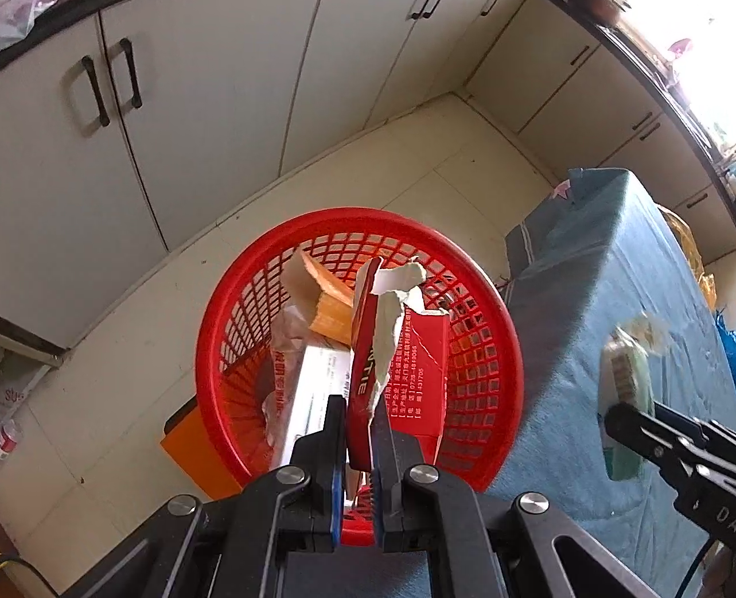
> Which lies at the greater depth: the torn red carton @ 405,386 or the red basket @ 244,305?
The red basket.
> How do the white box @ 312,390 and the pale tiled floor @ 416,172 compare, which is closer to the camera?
The white box.
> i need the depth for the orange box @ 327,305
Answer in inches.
About 8.0 inches.
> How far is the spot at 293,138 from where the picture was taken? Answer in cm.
About 86.9 centimeters.
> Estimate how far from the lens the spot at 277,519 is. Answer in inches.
About 2.3 inches.
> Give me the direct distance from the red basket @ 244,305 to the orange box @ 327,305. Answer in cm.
About 5.3 centimeters.
